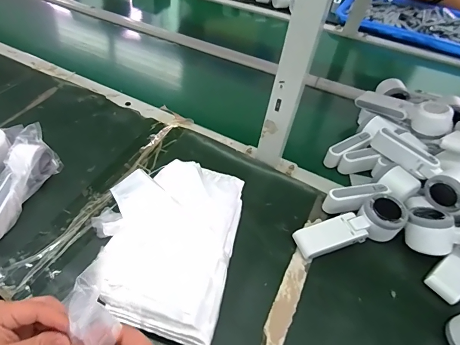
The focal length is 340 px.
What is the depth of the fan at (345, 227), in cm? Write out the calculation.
Edge pixels: (302, 255), (406, 207)
Actual span ~ 17.1 cm
Span in the image = sqrt((406 - 302)**2 + (255 - 207)**2) = 115 px
Depth = focal length * actual span / span in the image = 340 * 17.1 / 115 = 50.6 cm
